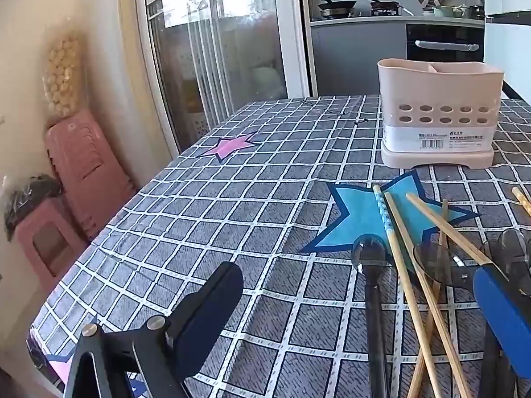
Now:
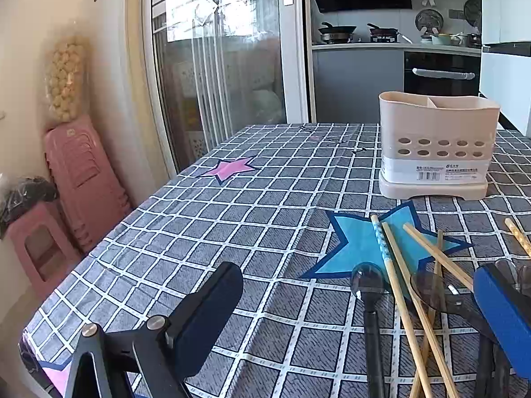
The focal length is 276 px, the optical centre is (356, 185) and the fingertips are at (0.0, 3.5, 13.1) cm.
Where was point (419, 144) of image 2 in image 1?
[421, 110]
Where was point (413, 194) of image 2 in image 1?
[416, 163]
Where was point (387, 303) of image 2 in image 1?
[389, 277]
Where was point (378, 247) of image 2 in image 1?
[380, 218]
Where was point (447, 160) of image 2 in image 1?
[451, 127]
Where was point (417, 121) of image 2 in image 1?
[418, 87]
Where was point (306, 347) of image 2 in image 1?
[305, 325]
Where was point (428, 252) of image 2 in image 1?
[433, 222]
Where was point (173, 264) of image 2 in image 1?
[173, 245]
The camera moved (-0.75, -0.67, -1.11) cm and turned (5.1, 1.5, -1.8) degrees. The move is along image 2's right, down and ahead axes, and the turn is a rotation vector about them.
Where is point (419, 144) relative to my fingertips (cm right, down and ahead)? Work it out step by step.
Same point in image 1: (421, 110)
Lens distortion: small
With the camera's turn undone = (421, 110) rotated by (-5.1, -1.5, 1.8) degrees = (414, 138)
Disparity in y = 138 - 144 = -6 px, too small to triangulate
Estimated depth ≈ 33.2 cm
Right of the camera ≈ 7.7 cm
Down from the camera ≈ -5.1 cm
From the fingertips = (right, down, depth) - fingertips = (7.7, -5.1, 33.2) - (0.0, 3.5, 13.1) = (7.7, -8.6, 20.1) cm
Is that point where the fingertips would close? no
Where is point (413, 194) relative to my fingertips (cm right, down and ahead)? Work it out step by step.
Same point in image 1: (416, 163)
Lens distortion: small
With the camera's turn undone = (416, 163) rotated by (-5.1, -1.5, 1.8) degrees = (409, 189)
Disparity in y = 189 - 194 = -5 px, too small to triangulate
Estimated depth ≈ 36.5 cm
Right of the camera = (x - centre x) · depth / focal length = (413 - 356) · 36.5 / 276 = 7.5 cm
Down from the camera = (y - centre y) · depth / focal length = (194 - 185) · 36.5 / 276 = 1.2 cm
From the fingertips = (right, down, depth) - fingertips = (7.5, 1.2, 36.5) - (0.0, 3.5, 13.1) = (7.5, -2.3, 23.4) cm
Is that point where the fingertips would close? no
